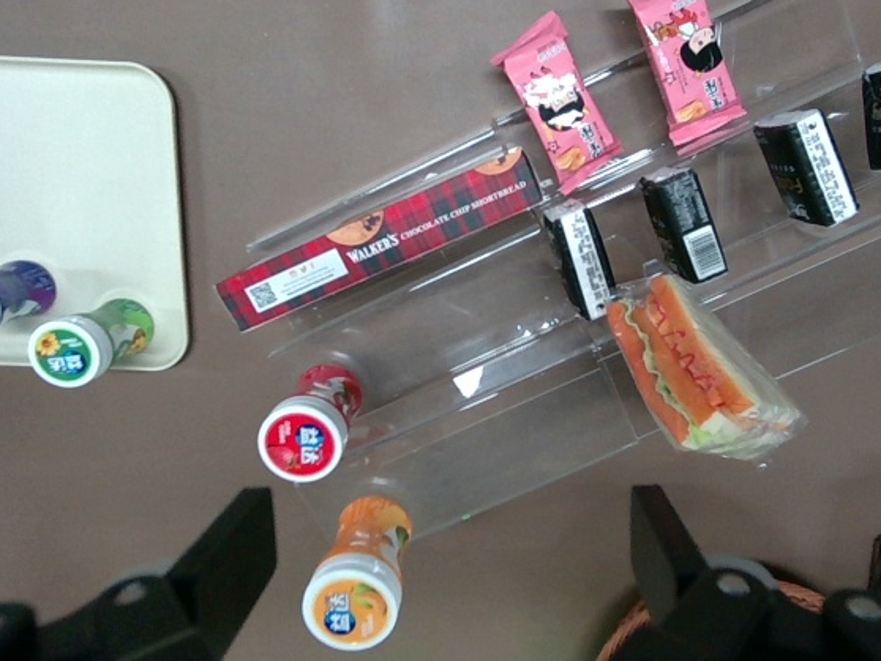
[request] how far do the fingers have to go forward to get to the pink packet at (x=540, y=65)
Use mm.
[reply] About 314 millimeters along the axis.
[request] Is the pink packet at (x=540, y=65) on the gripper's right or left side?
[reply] Confirmed: right.
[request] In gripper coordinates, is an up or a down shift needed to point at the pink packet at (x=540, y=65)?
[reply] Move up.
